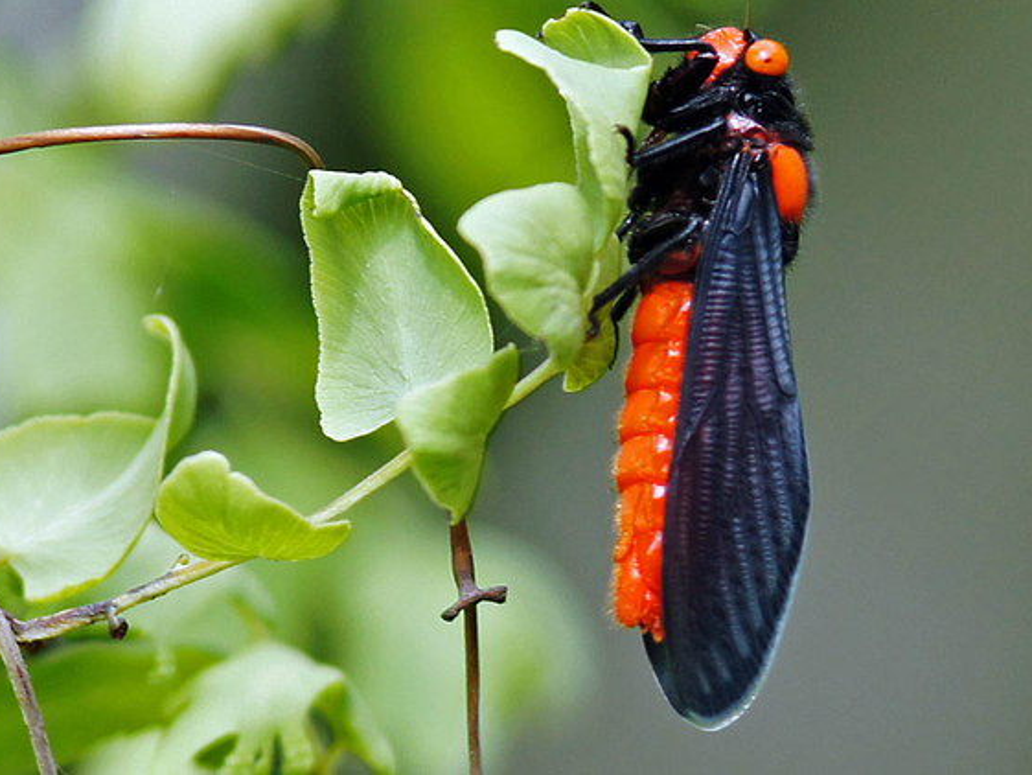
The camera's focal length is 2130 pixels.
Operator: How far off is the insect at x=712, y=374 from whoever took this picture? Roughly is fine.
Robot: Roughly 4 inches.
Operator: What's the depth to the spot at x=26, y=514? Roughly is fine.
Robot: Roughly 3 inches.
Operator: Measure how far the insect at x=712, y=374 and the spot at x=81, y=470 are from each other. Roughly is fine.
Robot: Roughly 1 inch.
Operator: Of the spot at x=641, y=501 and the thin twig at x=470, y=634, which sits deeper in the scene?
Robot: The spot at x=641, y=501.
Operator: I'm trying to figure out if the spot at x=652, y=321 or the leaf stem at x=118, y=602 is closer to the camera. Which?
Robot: The leaf stem at x=118, y=602.
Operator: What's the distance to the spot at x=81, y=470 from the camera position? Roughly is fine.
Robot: Roughly 3 inches.
